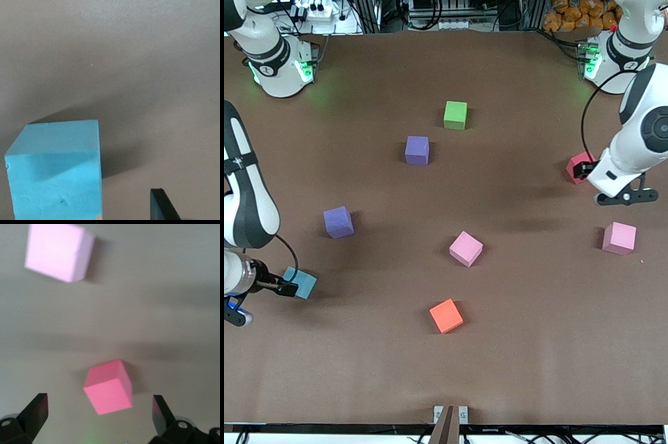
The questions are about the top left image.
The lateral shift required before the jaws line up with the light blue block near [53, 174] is 14 millimetres left.
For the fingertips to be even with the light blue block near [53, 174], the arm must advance 7 millimetres.
